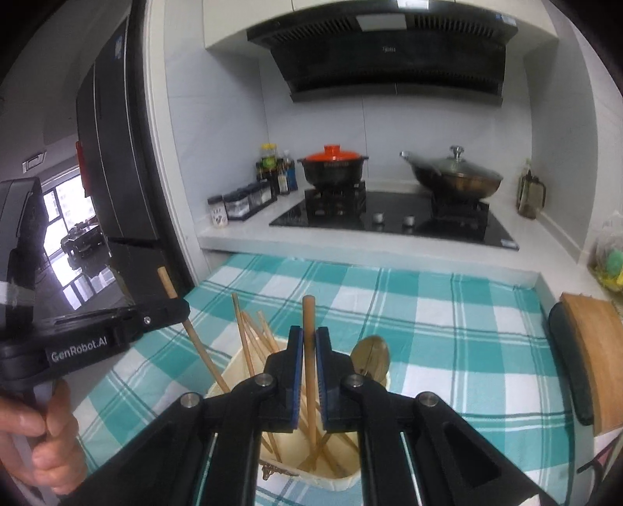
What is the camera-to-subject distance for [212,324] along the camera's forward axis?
1.495 feet

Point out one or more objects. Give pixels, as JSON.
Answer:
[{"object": "box", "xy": [343, 483]}]

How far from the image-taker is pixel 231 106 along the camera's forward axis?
0.762m

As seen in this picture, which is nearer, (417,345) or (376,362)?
(376,362)

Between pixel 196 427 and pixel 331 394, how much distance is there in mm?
47

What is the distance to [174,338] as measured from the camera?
0.427 m

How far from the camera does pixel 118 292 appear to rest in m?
1.886

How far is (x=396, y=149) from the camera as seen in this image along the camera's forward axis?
858 millimetres

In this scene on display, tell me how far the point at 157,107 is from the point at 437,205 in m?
0.896

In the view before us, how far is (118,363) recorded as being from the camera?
1.176ft

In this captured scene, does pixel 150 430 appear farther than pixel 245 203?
No

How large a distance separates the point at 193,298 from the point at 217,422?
0.537m

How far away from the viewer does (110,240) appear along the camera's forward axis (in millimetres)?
1074

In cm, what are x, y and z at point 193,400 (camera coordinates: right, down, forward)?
(-3.8, 4.4, 6.5)

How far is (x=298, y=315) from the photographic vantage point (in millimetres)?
452

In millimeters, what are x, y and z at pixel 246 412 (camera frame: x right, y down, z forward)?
(-19, 44, 63)

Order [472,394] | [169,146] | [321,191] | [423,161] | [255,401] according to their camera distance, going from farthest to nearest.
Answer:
[321,191]
[169,146]
[423,161]
[472,394]
[255,401]

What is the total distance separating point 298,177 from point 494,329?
100.6 cm
